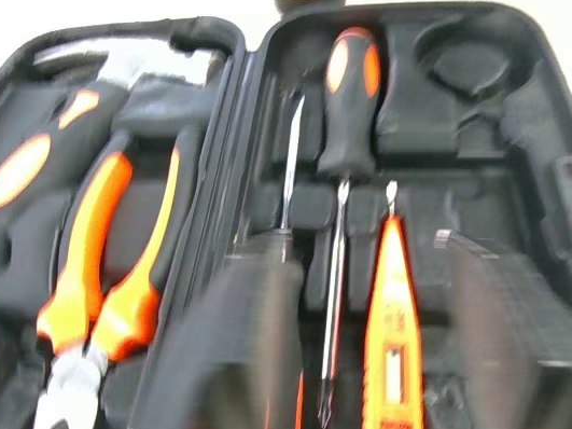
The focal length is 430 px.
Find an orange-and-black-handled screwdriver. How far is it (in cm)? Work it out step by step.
Location: (391, 410)
Edge pixels: (367, 325), (418, 325)
Apparent size = 418 - 367 = 51 px
True size ≈ 1.6 cm
Depth = focal length · true size / apparent size = 430 · 1.6 / 51 = 13.5 cm
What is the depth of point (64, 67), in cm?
23.9
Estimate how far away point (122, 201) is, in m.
0.193
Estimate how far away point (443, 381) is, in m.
0.142
